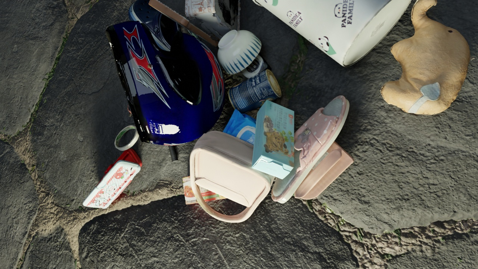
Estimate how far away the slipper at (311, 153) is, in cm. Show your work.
Edges: (338, 95), (276, 201)
True size across the line of sight: about 26.8 cm
Apparent size = sqrt((338 - 276)^2 + (201 - 95)^2) = 123 px
Focal length: about 340 px
Depth = focal length * true size / apparent size = 340 * 26.8 / 123 = 74.1 cm
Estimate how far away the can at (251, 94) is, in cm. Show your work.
Edges: (231, 104), (277, 81)
True size across the line of sight: about 12.6 cm
Apparent size = sqrt((277 - 231)^2 + (104 - 81)^2) = 51 px
Depth = focal length * true size / apparent size = 340 * 12.6 / 51 = 84.0 cm
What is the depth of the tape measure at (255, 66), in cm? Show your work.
Edges: (246, 78), (265, 60)
True size across the line of sight: about 6.5 cm
Apparent size = sqrt((265 - 246)^2 + (78 - 60)^2) = 26 px
Depth = focal length * true size / apparent size = 340 * 6.5 / 26 = 85.0 cm
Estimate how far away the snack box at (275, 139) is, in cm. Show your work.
Edges: (278, 104), (271, 175)
True size across the line of sight: about 15.6 cm
Apparent size = sqrt((278 - 271)^2 + (175 - 104)^2) = 71 px
Depth = focal length * true size / apparent size = 340 * 15.6 / 71 = 74.7 cm
